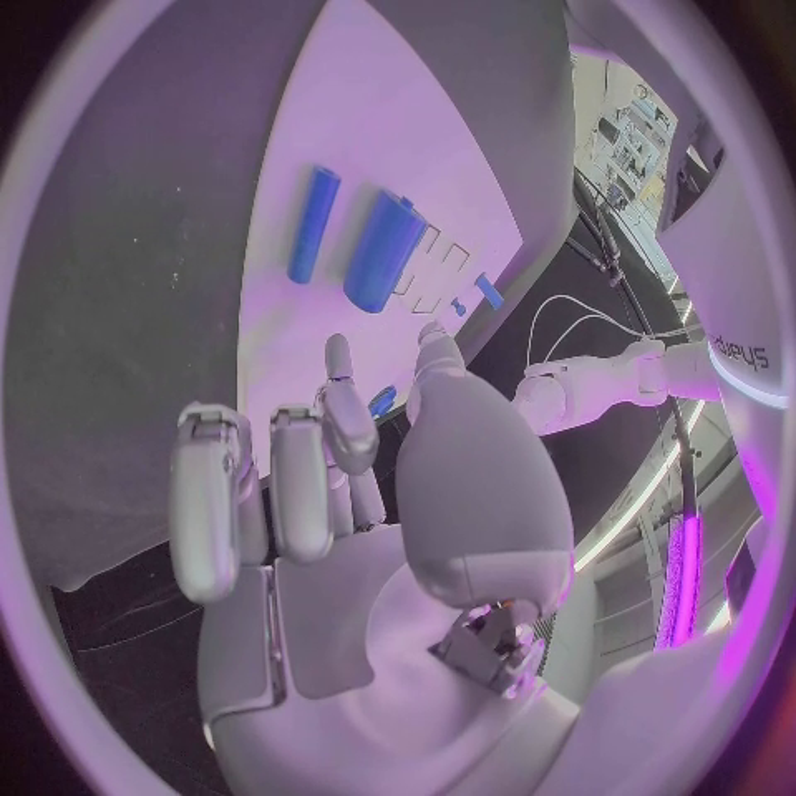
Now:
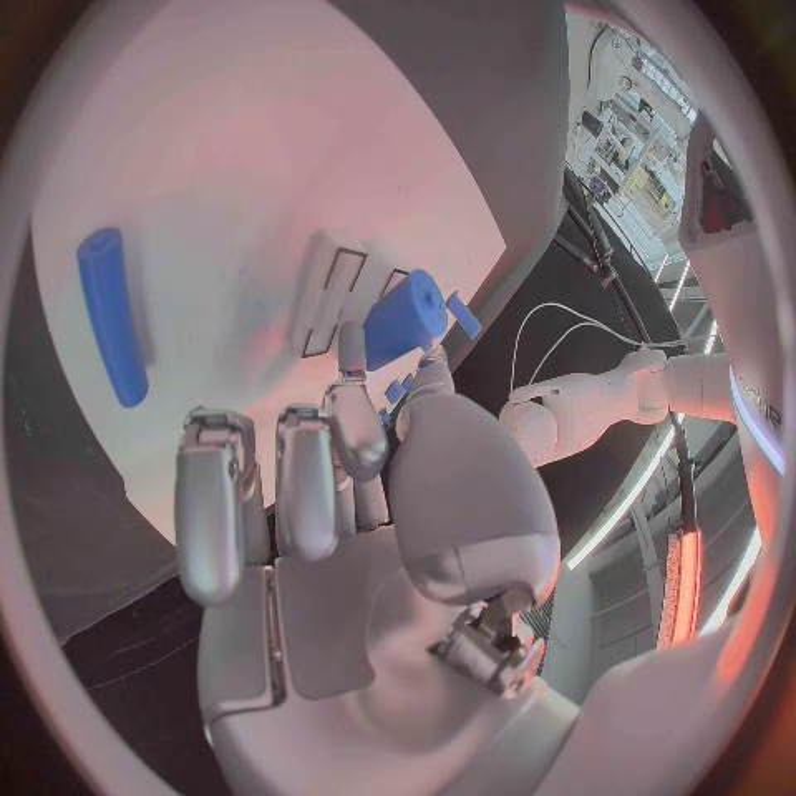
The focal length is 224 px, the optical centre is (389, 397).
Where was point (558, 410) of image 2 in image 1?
[566, 384]
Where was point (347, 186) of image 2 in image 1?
[434, 188]
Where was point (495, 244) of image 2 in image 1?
[514, 238]
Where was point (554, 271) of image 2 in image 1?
[567, 268]
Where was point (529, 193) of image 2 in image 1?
[542, 198]
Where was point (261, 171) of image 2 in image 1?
[400, 171]
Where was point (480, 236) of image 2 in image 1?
[503, 229]
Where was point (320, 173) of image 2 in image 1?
[424, 179]
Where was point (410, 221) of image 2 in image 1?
[461, 214]
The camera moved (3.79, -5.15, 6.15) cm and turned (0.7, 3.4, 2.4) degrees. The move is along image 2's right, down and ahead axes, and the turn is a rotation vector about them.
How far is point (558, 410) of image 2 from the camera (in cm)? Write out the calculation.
Same point in image 1: (566, 384)
Lens distortion: too large to triangulate
Estimated depth ≈ 31.4 cm
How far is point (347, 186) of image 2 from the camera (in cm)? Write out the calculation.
Same point in image 1: (434, 188)
Lens distortion: too large to triangulate
Estimated depth ≈ 7.8 cm
